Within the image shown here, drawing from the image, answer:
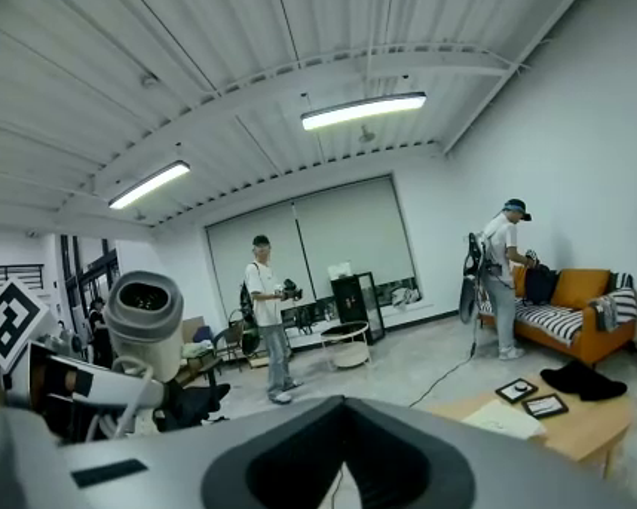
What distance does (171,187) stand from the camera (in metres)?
2.97

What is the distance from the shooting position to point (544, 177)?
1542 millimetres

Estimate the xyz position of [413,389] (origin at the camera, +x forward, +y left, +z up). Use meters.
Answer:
(1.530, -0.772, -1.111)

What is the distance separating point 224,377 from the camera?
302.5cm

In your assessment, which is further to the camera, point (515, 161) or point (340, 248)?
point (340, 248)

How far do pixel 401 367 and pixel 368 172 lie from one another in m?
2.88

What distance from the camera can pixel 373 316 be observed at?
10.352ft

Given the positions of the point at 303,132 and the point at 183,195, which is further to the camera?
the point at 183,195

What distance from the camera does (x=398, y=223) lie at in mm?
3519

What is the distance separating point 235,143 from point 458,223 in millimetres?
3320

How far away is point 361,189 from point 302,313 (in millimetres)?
2288

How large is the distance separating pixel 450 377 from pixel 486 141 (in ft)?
9.36

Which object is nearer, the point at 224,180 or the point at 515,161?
the point at 515,161

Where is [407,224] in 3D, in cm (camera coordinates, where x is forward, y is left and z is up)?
(334.2, -137.1, 49.2)

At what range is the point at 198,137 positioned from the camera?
2185mm

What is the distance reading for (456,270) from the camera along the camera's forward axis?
10.244 ft

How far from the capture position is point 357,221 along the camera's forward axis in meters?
3.63

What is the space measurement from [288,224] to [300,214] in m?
0.26

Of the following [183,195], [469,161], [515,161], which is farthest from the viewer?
[183,195]

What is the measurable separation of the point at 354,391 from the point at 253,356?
207.9 centimetres

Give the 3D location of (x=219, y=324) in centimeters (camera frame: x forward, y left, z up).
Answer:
(369.3, 176.1, -116.8)

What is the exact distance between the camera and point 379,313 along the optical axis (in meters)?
3.19

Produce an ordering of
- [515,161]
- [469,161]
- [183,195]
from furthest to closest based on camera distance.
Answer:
[183,195], [469,161], [515,161]
